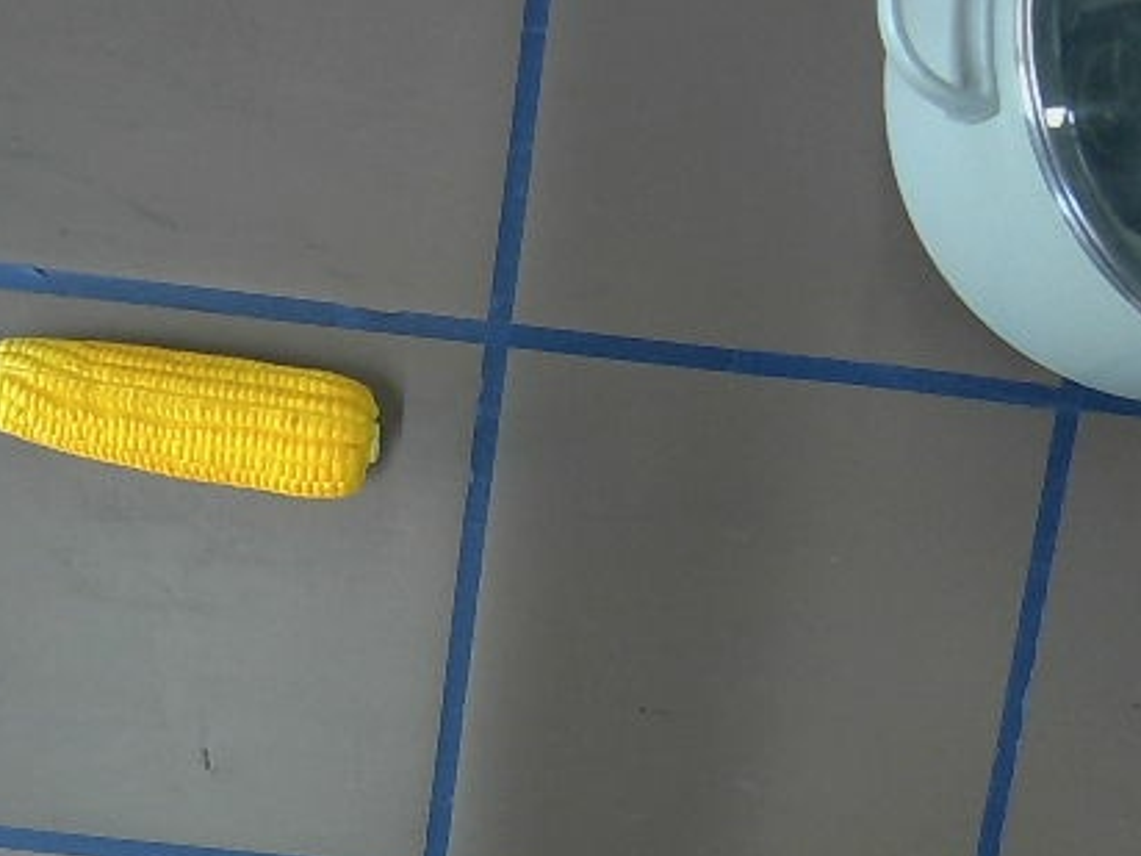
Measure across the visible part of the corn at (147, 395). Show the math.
Real size ≈ 4.6 cm
Endpoints: (136, 466), (155, 348)
Size in the image = √((155 - 136)² + (466 - 348)²) = 120 px
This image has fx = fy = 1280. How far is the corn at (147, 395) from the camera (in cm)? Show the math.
Depth = focal length × real size / size in the image = 1280 × 4.6 / 120 = 49.1 cm
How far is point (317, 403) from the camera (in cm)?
48.7
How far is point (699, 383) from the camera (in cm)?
53.2
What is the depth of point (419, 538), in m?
0.540
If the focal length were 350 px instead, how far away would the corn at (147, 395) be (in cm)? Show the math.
Depth = focal length × real size / size in the image = 350 × 4.6 / 120 = 13.4 cm
